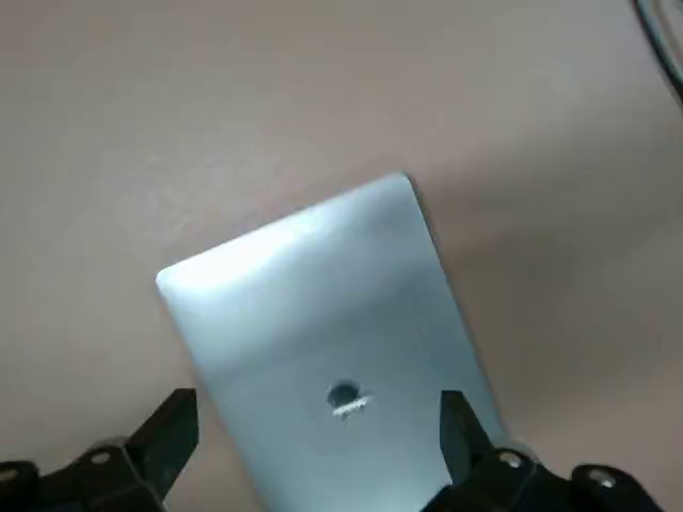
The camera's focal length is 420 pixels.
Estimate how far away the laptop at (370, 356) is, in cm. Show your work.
True size ≈ 21.3 cm
Edges: (222, 417), (461, 319)
Size in pixels = √((461 − 222)² + (417 − 319)²) = 258 px
Distance from the camera = focal length × true size / size in pixels = 420 × 21.3 / 258 = 34.7 cm
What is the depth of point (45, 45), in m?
0.301
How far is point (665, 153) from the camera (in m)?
0.316
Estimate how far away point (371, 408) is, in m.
0.343
